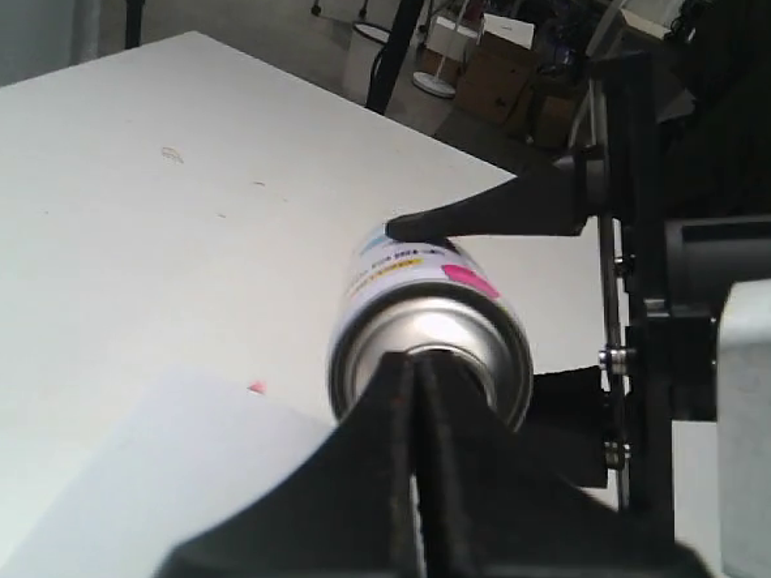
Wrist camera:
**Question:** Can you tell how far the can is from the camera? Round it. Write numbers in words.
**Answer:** fifteen centimetres

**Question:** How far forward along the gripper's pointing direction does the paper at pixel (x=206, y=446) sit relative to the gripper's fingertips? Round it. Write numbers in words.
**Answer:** fifteen centimetres

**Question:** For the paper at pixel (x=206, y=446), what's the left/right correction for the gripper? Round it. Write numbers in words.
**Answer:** ten centimetres to the left

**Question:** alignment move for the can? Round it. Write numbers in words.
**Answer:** zero centimetres to the left, one centimetre up

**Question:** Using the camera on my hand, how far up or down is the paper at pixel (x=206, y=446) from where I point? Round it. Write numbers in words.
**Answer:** twelve centimetres down

